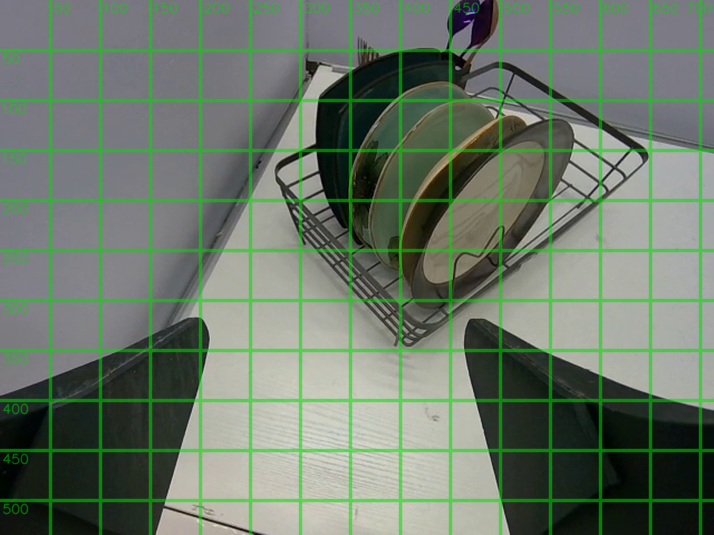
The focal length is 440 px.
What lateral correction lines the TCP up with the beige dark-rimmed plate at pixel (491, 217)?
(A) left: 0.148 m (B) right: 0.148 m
(B)

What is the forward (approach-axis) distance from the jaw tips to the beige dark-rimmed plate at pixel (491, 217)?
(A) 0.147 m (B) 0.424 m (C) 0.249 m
(C)

